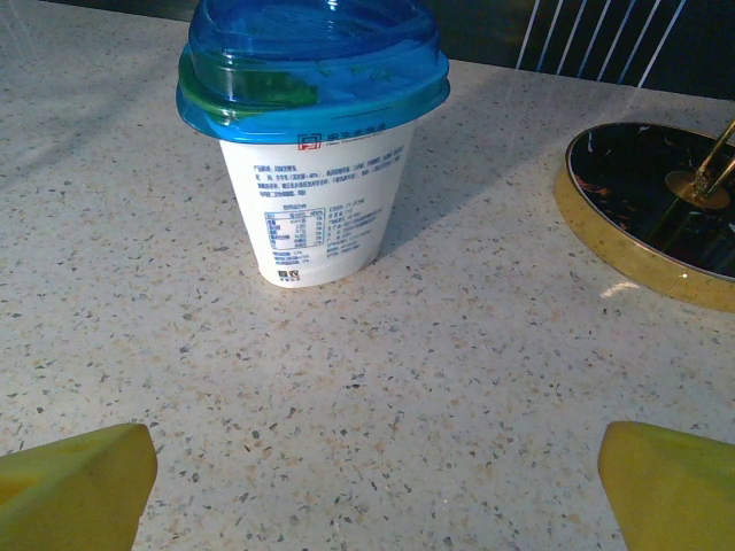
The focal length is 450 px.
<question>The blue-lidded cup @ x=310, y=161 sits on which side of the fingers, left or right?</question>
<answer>The blue-lidded cup @ x=310, y=161? left.</answer>
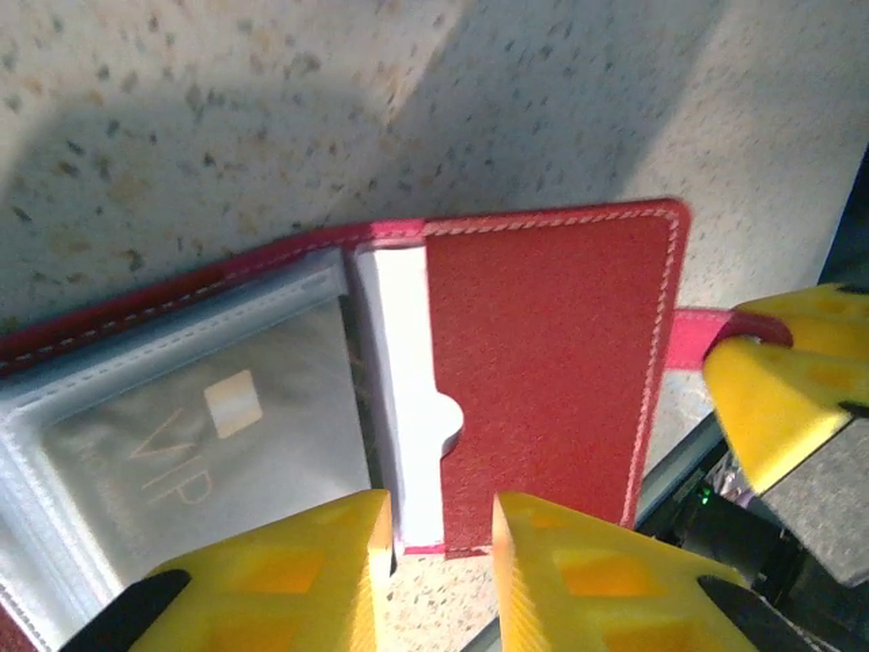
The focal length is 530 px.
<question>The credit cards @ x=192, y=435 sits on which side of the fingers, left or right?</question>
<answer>The credit cards @ x=192, y=435? left.</answer>
